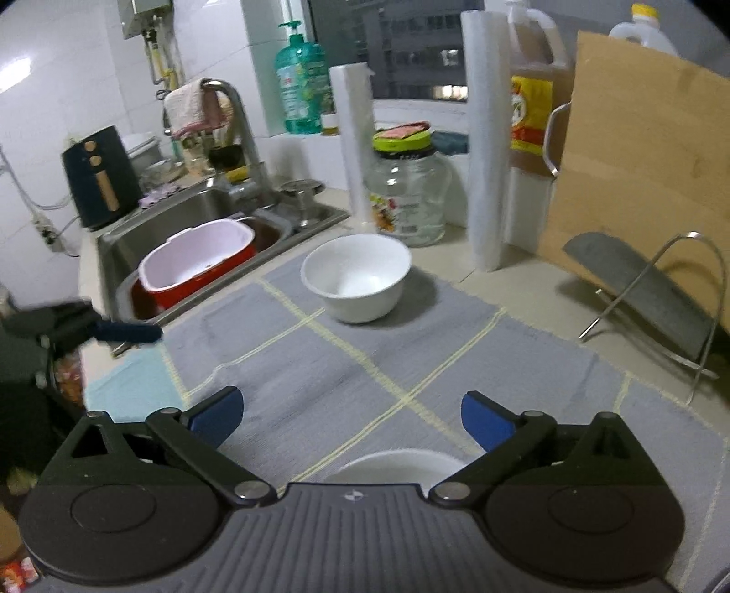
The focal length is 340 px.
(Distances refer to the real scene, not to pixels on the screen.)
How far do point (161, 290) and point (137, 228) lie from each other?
53.3 cm

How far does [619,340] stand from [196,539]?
1.248 ft

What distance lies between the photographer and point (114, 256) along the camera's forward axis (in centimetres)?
70.5

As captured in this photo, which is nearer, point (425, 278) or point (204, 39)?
point (425, 278)

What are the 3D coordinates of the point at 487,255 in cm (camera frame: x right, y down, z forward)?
(15.9, -6.7, 37.5)

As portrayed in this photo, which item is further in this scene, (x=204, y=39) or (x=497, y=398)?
(x=204, y=39)

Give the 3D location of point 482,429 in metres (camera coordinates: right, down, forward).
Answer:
(0.047, 0.043, 0.113)

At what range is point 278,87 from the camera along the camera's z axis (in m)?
0.654

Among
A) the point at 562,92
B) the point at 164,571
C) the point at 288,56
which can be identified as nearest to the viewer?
the point at 164,571

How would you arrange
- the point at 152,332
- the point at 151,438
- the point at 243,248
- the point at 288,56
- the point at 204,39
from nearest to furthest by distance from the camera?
the point at 151,438
the point at 152,332
the point at 243,248
the point at 288,56
the point at 204,39

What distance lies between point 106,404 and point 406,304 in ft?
1.171

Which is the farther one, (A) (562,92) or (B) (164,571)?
(A) (562,92)

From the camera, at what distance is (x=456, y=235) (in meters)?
0.460

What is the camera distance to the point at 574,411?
0.754 feet

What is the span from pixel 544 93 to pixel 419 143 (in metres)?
0.167

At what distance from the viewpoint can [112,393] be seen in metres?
0.313

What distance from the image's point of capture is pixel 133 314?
0.460m

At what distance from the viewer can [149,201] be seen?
2.835 ft

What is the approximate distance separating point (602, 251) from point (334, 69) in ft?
1.291

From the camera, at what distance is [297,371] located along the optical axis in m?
0.308

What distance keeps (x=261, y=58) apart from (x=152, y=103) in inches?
43.06

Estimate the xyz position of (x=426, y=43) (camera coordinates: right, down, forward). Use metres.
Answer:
(0.129, -0.476, 0.449)

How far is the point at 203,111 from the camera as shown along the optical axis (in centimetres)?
51.4
